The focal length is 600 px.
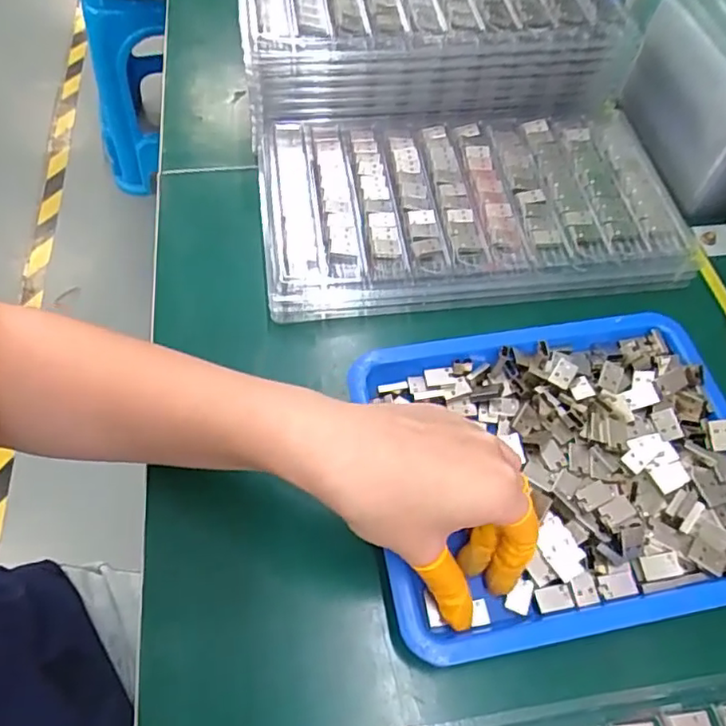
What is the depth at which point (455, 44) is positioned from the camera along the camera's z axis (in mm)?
442

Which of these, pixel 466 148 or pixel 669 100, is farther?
pixel 669 100

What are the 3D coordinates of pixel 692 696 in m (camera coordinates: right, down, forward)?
(0.159, 0.161, 0.291)

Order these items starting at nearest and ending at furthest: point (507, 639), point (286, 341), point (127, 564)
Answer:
point (507, 639) < point (286, 341) < point (127, 564)

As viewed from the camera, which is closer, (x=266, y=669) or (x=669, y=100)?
(x=266, y=669)

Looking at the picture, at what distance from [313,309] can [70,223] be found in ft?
5.243

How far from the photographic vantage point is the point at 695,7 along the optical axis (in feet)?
1.568

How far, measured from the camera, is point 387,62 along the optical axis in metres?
0.440

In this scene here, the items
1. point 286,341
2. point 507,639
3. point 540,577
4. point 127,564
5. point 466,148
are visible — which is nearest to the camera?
point 507,639

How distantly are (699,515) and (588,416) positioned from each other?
0.246 ft

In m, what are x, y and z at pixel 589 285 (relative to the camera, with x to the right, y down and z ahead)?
(0.157, -0.054, 0.418)

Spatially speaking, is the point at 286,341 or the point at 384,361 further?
the point at 286,341

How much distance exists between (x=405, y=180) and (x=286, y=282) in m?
0.127

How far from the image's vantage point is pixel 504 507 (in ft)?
0.864

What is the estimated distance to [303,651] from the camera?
0.301 m

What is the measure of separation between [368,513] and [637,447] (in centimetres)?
17.4

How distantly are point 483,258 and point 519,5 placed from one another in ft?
0.699

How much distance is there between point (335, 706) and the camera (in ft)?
0.943

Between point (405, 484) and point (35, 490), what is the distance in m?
0.370

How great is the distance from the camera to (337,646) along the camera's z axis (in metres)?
0.303

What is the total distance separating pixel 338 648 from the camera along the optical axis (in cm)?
30.3

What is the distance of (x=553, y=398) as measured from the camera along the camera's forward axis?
0.354 metres

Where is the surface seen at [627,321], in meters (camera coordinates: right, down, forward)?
(0.167, -0.026, 0.382)
